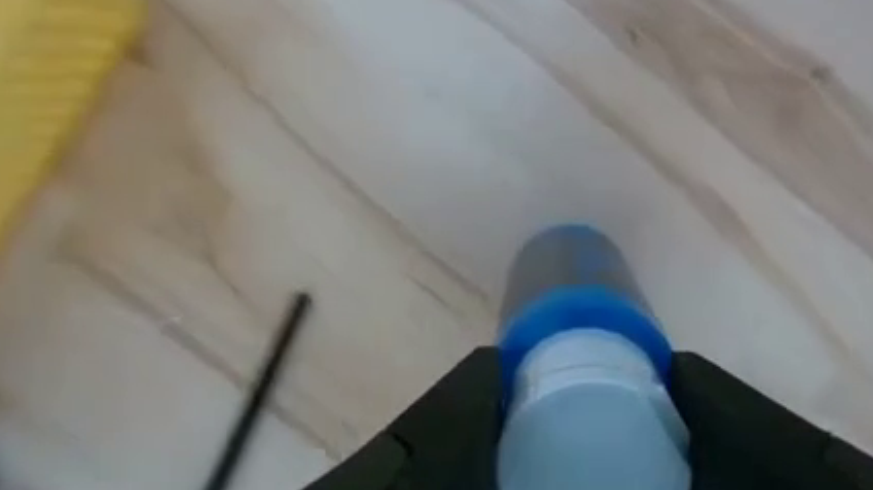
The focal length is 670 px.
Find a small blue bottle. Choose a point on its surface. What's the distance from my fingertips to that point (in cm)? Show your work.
Where the fingertips would meet: pixel (587, 377), depth ≈ 10.9 cm
Small blue bottle: pixel (594, 476), depth ≈ 8.8 cm
Ahead = object depth - fingertip depth = 8.8 - 10.9 = -2.1 cm
Right of the fingertips ≈ -0.1 cm
Down from the fingertips ≈ 1.0 cm
Total distance = √(ahead² + right² + down²) = √((-2.1)² + (-0.1)² + 1.0²) = 2.3 cm
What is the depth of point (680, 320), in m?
0.20
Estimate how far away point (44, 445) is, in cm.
21.4
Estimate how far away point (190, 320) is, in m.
0.20
